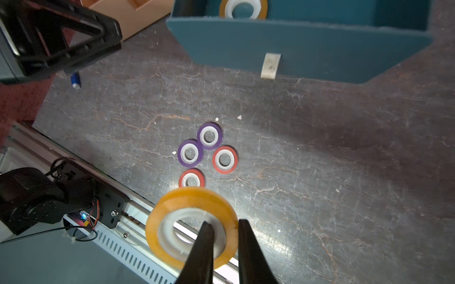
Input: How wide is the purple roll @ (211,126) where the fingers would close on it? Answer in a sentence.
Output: The purple roll @ (211,126) is roughly 54 mm across.
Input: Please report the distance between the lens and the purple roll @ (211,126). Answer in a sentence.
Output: From where the picture was taken, the purple roll @ (211,126) is about 333 mm away.
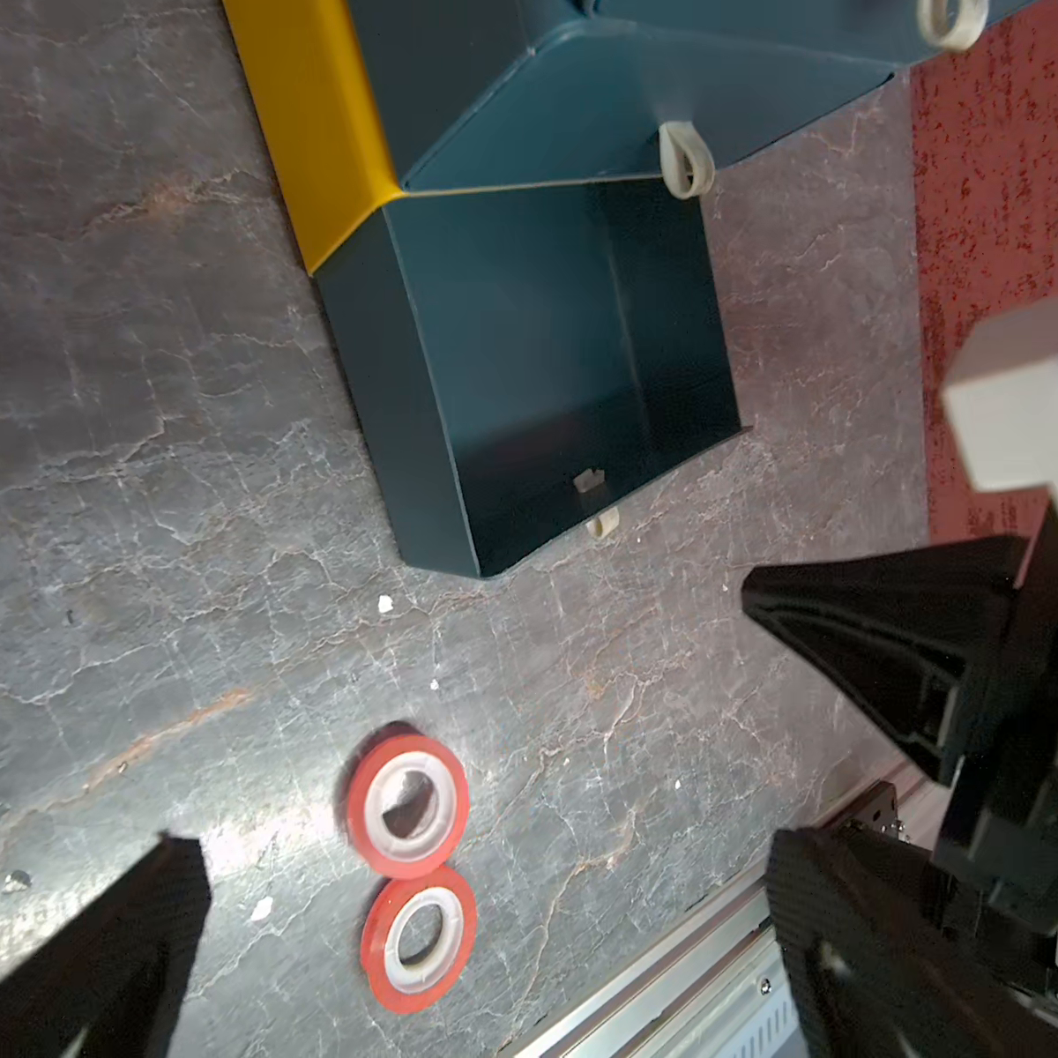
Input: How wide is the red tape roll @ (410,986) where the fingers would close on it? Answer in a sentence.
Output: The red tape roll @ (410,986) is roughly 54 mm across.
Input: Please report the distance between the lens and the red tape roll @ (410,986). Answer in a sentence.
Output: From where the picture was taken, the red tape roll @ (410,986) is about 254 mm away.
